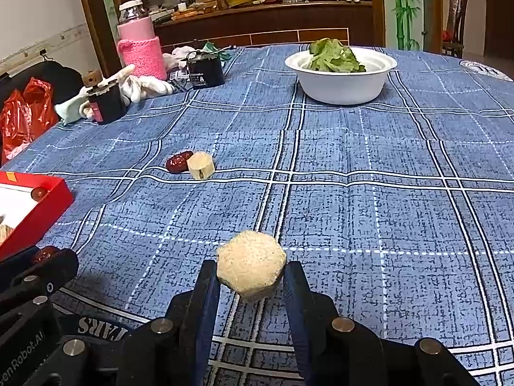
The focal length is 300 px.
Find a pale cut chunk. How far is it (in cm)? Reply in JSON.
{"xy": [250, 262], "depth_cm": 11.4}
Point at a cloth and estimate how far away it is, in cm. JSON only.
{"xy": [144, 54], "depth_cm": 49.8}
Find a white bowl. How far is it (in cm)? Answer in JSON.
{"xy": [336, 88], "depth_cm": 32.8}
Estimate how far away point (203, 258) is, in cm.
19.8
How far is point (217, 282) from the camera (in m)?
0.11
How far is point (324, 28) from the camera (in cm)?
102.5
